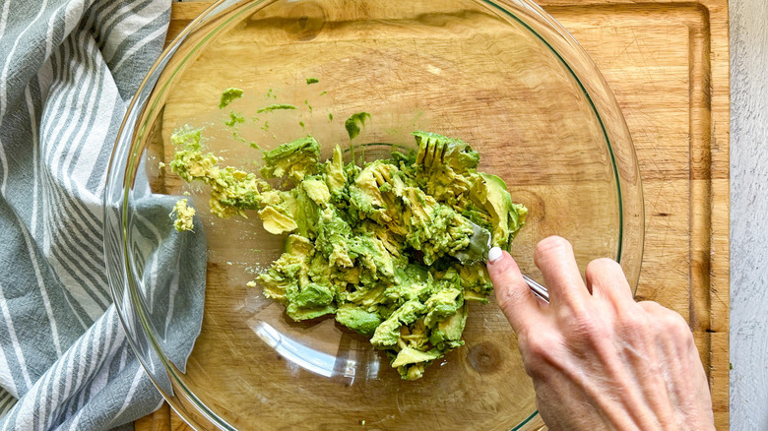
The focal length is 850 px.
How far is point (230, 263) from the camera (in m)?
0.438
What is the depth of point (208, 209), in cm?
43.4
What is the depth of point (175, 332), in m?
0.428
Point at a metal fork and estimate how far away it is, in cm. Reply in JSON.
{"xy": [482, 256], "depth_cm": 42.0}
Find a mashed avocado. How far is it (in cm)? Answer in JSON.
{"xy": [371, 234], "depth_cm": 43.7}
